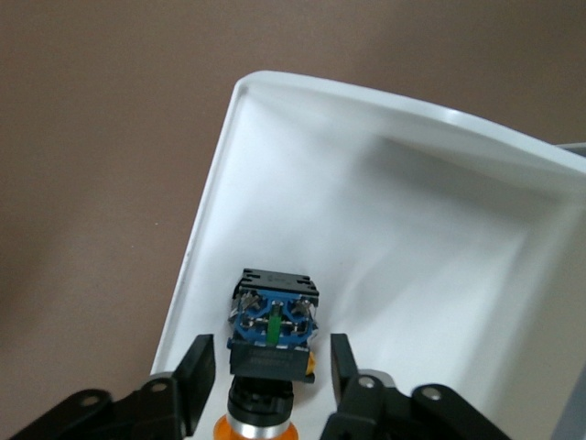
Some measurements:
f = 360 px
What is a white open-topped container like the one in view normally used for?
Holding or sorting items
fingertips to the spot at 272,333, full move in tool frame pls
I'd say 0.1 cm to the right, 1.5 cm up and 1.5 cm back.
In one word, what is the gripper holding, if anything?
Nothing
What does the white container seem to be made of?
Smooth, hard plastic
